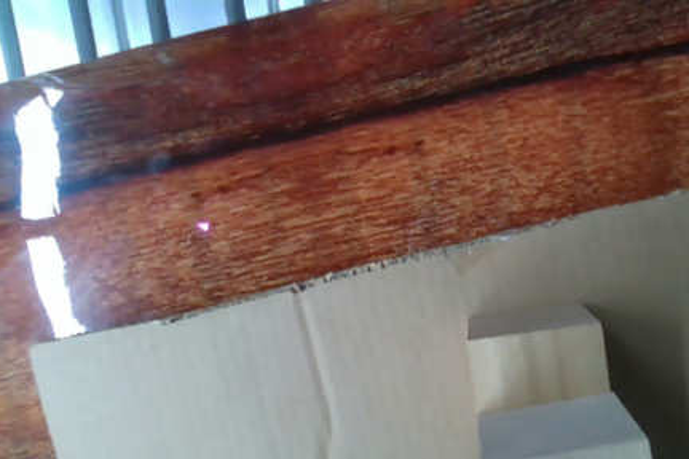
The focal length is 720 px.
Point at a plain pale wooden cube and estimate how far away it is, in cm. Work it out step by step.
Pixel: (536, 349)
Edge pixels: (471, 365), (603, 349)
Size in the image = sqrt((603 - 471)**2 + (365 - 349)**2) = 133 px
Physical size ~ 5.7 cm
Depth = focal length * physical size / size in the image = 720 * 5.7 / 133 = 30.9 cm
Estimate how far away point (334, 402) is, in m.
0.380
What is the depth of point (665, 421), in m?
0.372
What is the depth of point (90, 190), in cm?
37.9
